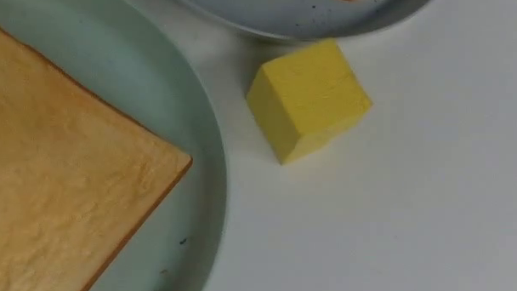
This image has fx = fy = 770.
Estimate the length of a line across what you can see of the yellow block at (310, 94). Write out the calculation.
True span ≈ 4.8 cm
Endpoints: (257, 125), (353, 71)
Span in the image = √((353 - 257)² + (125 - 71)²) = 110 px
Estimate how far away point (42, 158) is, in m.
0.285
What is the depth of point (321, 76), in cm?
30.9
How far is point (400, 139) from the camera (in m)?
0.349
